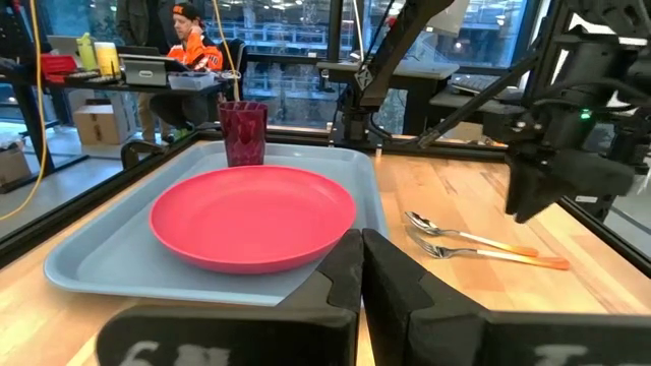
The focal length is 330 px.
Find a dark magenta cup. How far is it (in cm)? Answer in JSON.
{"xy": [242, 115], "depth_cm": 57.8}
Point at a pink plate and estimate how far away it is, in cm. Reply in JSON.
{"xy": [256, 219], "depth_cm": 46.4}
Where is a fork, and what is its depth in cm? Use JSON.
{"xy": [441, 253], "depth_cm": 41.9}
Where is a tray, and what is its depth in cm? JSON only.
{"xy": [112, 259], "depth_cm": 36.5}
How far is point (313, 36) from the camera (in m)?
3.232
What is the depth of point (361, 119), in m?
0.735
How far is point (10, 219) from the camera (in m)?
1.916
